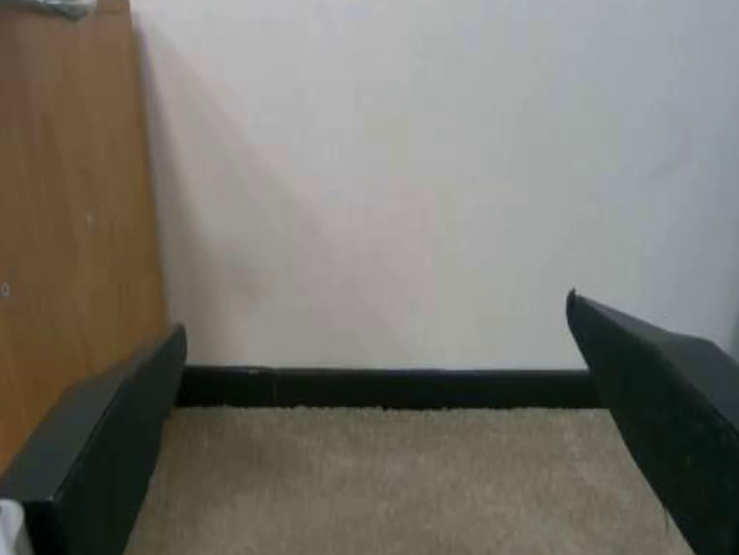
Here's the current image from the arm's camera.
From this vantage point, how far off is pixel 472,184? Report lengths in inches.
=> The camera is 25 in from pixel 472,184.
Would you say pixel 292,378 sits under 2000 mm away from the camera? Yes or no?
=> Yes.
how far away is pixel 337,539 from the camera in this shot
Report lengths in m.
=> Around 0.56 m.
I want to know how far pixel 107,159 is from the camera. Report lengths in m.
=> It's 0.50 m away.
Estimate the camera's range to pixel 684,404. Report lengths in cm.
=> 9 cm from the camera.
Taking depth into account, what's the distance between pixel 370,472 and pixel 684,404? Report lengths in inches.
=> My estimate is 23 in.
